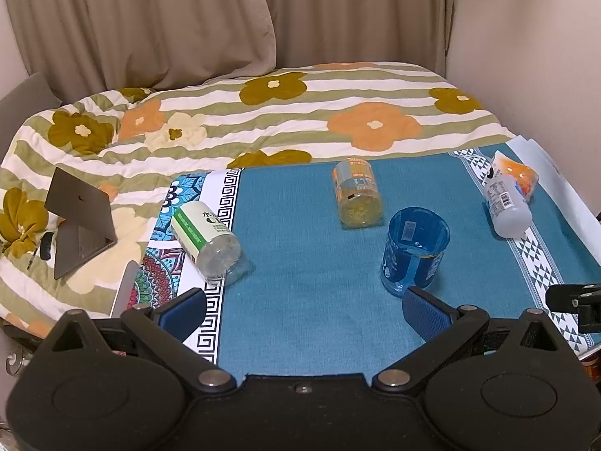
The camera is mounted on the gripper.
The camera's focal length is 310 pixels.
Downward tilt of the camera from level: 49°
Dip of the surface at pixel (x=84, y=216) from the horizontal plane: 59°
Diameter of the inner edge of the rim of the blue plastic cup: 5.8 centimeters
